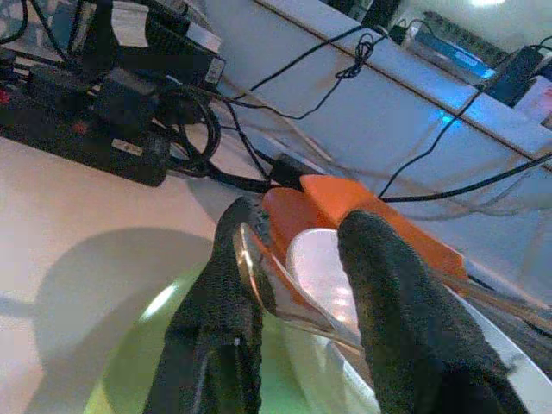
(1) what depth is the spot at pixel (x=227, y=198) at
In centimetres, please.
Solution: 38.1 centimetres
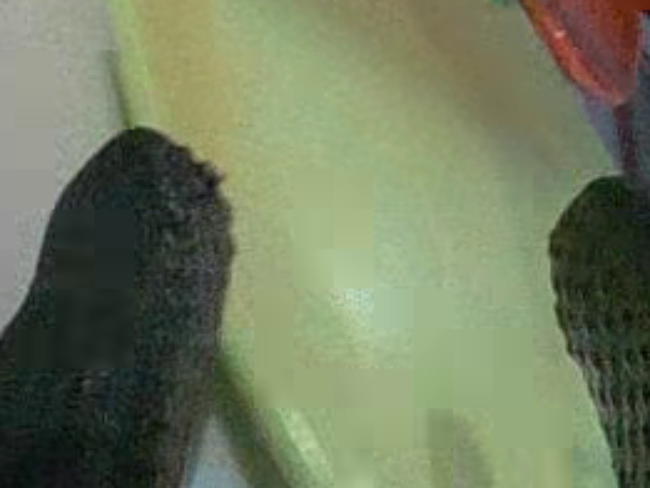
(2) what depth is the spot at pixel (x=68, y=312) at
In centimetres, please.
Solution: 7.5 centimetres
